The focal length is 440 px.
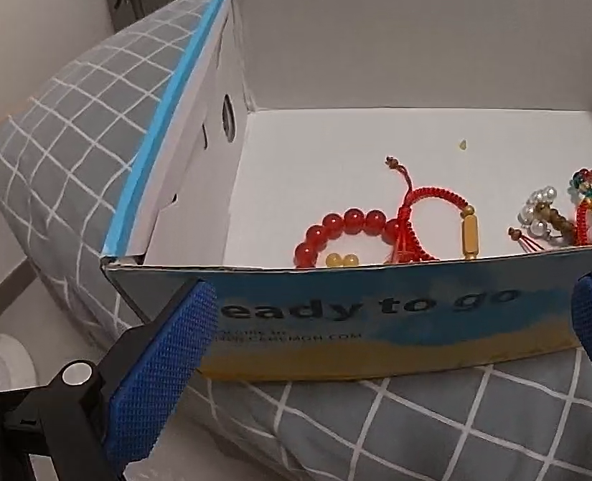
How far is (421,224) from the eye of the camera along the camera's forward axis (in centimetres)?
28.0

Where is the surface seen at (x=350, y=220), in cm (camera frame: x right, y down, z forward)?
(3.4, -1.3, 27.6)

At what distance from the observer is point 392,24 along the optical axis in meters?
0.292

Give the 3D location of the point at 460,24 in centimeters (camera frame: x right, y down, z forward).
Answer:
(12.0, -16.1, 28.6)

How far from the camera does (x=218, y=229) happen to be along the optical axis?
10.81 inches

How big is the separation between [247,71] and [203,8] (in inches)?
9.85

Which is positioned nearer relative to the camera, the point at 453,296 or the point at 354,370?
the point at 453,296

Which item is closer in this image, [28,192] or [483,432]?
[483,432]

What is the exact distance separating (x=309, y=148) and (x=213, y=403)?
0.648 ft

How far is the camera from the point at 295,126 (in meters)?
0.349

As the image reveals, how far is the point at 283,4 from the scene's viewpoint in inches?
11.19

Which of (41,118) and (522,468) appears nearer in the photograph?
(522,468)

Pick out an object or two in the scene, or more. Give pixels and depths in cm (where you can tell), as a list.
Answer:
- open cardboard box (433, 49): 30.6 cm
- red bead bracelet (348, 230)
- red cord bracelet (426, 203)
- bed (467, 424): 20.7 cm
- pearl strand (539, 203)

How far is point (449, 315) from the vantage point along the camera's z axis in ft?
0.529

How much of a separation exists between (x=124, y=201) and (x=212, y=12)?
5.74 inches

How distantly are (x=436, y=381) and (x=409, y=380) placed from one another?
0.015m

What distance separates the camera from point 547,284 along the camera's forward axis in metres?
0.144

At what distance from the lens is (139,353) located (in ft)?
0.284
